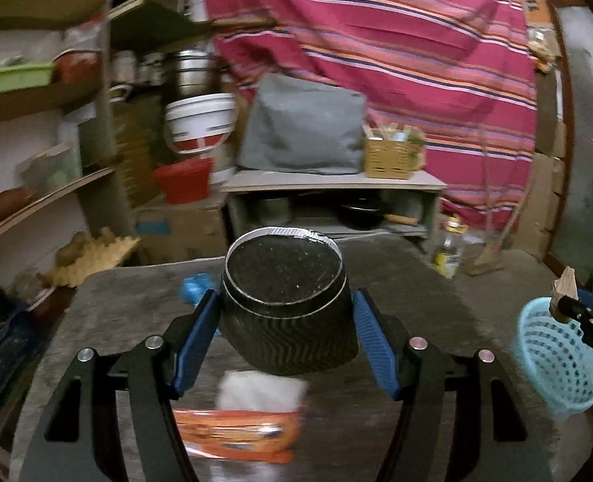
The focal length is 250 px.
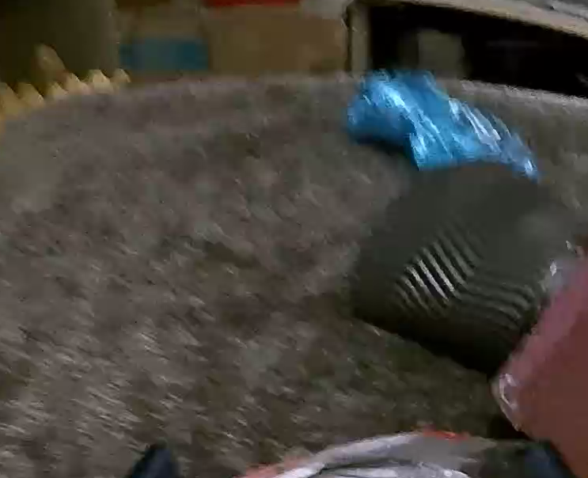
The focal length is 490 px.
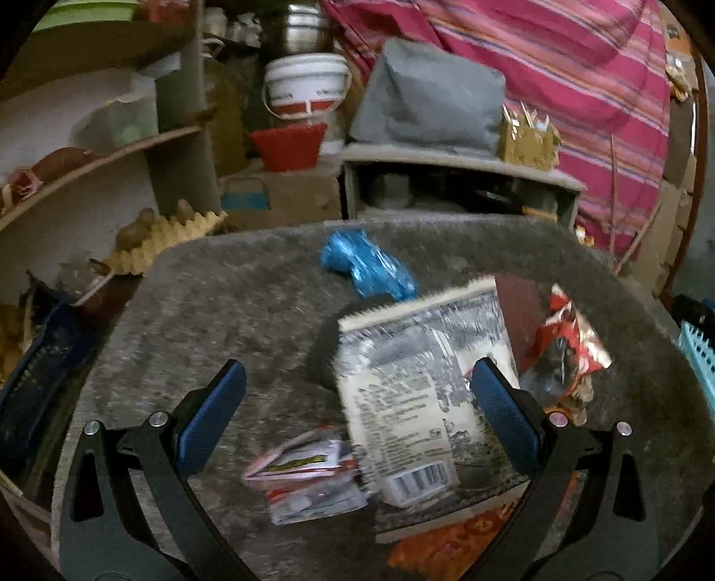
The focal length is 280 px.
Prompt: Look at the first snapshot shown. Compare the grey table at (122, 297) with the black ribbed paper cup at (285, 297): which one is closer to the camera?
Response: the black ribbed paper cup

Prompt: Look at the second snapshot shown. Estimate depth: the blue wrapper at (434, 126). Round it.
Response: approx. 26 centimeters

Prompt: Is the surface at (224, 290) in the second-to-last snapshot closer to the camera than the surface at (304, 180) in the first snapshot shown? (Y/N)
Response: Y

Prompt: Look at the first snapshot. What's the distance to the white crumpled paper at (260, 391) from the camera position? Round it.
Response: approx. 24 centimeters

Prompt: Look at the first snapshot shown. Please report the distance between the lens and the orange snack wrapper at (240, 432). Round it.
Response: approx. 19 centimeters

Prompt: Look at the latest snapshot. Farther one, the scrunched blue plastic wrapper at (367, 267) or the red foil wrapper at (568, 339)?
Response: the scrunched blue plastic wrapper

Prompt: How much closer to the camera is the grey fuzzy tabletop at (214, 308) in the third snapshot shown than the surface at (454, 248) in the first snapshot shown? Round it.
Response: 78 centimeters

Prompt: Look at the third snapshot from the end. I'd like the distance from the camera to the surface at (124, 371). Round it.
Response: approx. 6 centimeters

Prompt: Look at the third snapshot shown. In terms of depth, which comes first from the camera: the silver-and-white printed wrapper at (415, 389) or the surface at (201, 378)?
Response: the silver-and-white printed wrapper at (415, 389)

